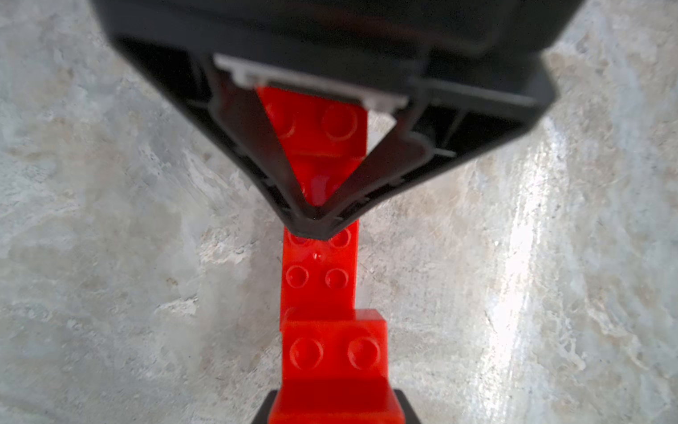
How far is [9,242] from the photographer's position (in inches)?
6.79

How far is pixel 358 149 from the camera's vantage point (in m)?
0.095

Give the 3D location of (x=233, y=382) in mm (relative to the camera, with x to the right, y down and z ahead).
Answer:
(-59, 89, 160)

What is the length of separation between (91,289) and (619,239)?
28.8 cm

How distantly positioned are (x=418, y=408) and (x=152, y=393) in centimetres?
14.8

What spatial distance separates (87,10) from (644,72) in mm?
304

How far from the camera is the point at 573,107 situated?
0.160 meters

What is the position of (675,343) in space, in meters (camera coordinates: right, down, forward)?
(0.171, 0.063, 0.150)

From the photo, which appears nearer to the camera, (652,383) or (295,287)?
(295,287)

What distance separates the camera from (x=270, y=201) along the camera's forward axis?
9.2cm

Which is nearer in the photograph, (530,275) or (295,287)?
(295,287)

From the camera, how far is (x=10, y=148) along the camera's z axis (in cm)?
17.6

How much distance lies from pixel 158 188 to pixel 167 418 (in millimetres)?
121

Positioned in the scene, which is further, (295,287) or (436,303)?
(436,303)

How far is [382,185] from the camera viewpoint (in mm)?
77

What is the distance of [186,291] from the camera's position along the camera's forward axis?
0.165 metres

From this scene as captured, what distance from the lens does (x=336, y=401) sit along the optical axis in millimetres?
71

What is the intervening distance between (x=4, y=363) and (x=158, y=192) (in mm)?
133

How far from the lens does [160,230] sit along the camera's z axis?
0.168 m

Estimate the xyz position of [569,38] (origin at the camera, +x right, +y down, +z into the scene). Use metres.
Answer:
(0.119, -0.083, 0.161)

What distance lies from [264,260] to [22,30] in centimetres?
19.1
